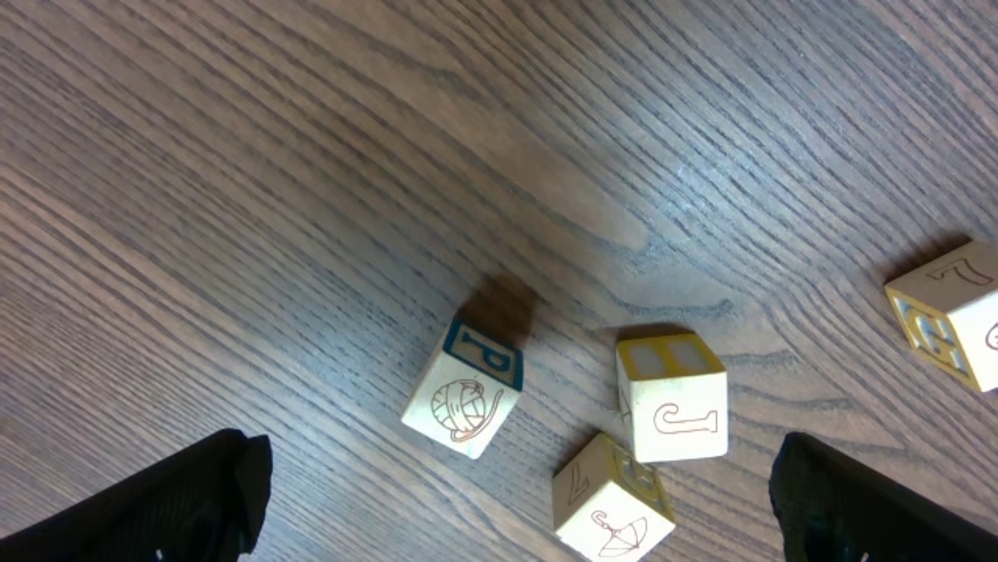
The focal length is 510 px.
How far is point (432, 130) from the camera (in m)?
0.168
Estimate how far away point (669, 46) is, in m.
0.156
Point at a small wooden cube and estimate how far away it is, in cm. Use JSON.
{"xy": [470, 387], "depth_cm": 16.1}
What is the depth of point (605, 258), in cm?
17.7
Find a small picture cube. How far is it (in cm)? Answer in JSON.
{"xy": [671, 369], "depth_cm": 16.1}
